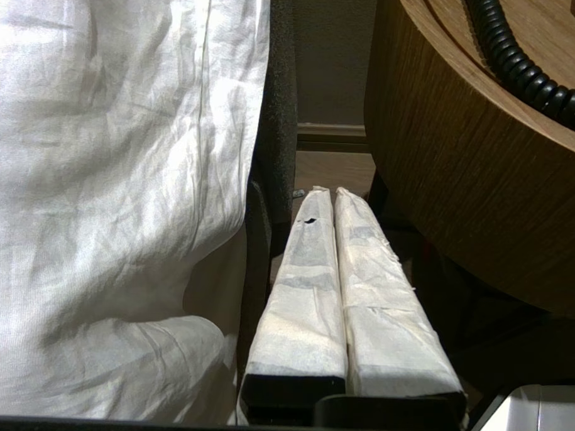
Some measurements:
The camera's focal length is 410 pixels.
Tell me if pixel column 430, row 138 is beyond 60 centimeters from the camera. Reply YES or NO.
NO
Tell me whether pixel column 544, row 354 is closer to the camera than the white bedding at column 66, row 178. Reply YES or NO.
NO
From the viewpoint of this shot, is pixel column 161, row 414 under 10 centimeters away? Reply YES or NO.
NO
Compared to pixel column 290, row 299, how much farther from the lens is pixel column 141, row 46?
11.2 centimeters
